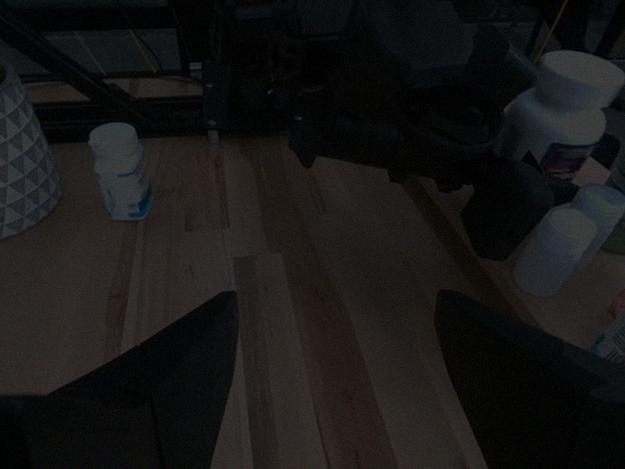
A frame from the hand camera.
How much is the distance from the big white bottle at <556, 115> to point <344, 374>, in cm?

23.2 cm.

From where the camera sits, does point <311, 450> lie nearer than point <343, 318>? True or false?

True.

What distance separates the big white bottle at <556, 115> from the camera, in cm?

29.1 cm.

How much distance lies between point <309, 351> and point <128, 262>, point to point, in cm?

17.8 cm.

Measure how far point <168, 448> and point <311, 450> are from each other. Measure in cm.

22.5 cm.

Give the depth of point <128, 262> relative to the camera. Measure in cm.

36.6 cm.

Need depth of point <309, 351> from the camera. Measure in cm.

31.4 cm.

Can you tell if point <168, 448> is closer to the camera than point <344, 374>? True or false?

True.

